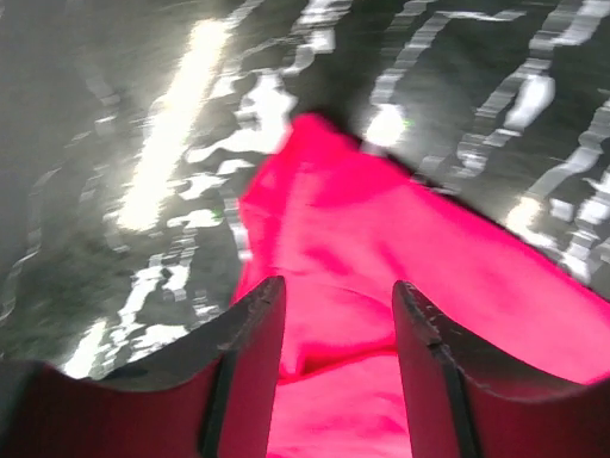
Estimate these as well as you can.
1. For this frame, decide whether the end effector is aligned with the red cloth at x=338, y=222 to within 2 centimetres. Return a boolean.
false
